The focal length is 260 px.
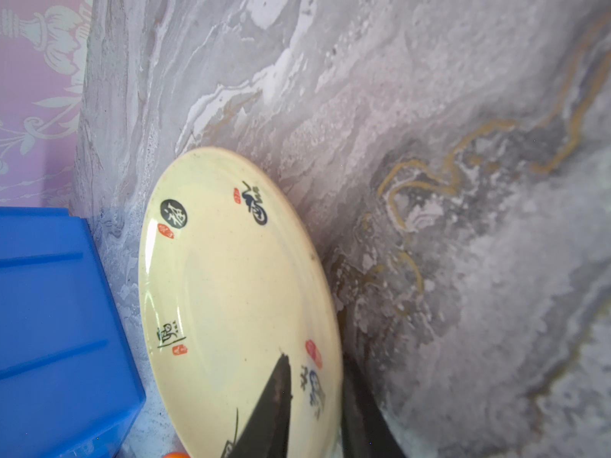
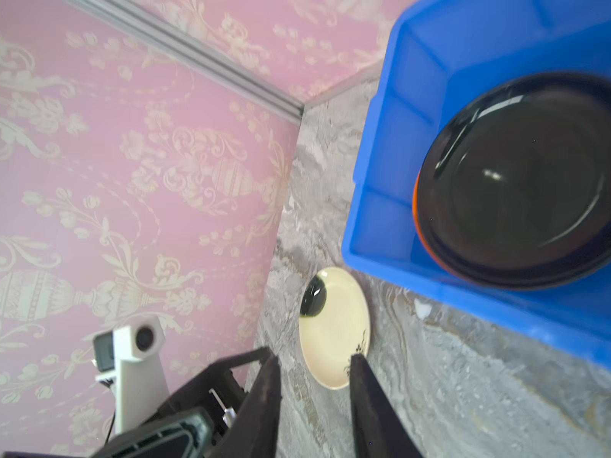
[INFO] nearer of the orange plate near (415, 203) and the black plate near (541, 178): black plate
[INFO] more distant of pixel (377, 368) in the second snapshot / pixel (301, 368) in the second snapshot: pixel (301, 368) in the second snapshot
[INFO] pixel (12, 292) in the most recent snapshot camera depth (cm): 43.7
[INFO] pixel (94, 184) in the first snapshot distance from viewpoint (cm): 28.2
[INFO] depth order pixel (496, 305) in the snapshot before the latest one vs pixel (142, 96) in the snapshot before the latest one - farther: pixel (142, 96) in the snapshot before the latest one
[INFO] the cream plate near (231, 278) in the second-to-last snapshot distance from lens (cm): 13.2
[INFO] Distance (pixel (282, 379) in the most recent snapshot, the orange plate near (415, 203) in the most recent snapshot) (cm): 38.0
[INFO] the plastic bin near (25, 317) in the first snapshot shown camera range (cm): 21.5
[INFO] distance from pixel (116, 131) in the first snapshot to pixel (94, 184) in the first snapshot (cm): 8.4
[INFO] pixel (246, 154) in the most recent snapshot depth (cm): 62.3
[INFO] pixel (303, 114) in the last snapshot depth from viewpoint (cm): 60.2
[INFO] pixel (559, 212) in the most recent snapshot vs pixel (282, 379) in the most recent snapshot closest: pixel (559, 212) in the most recent snapshot
